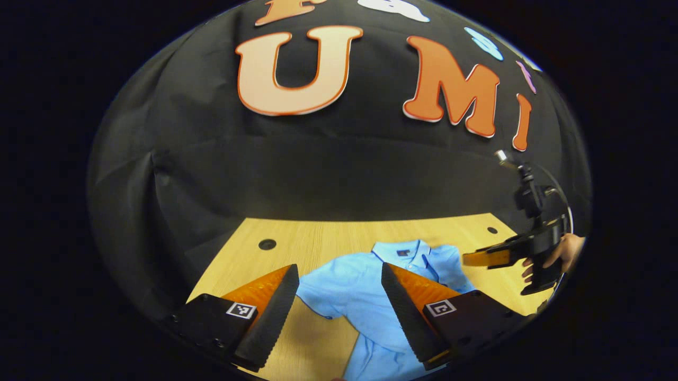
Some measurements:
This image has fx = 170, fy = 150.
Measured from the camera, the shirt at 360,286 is 329 mm away.
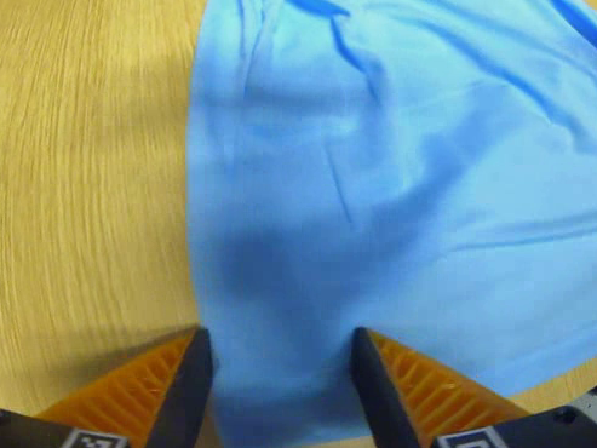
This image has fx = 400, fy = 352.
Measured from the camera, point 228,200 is 166 mm away.
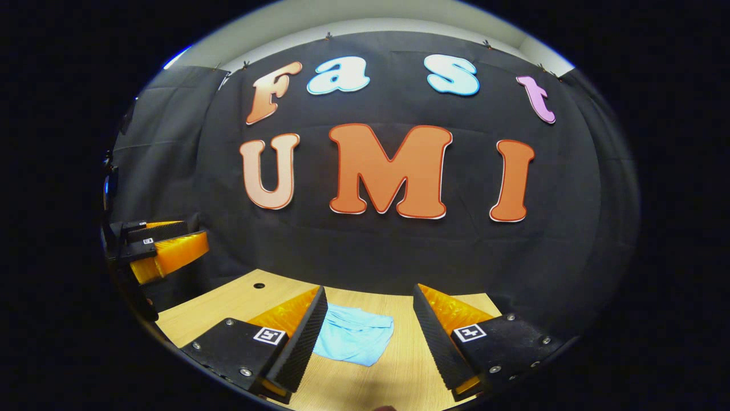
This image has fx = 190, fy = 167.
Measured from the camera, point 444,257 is 560 mm away.
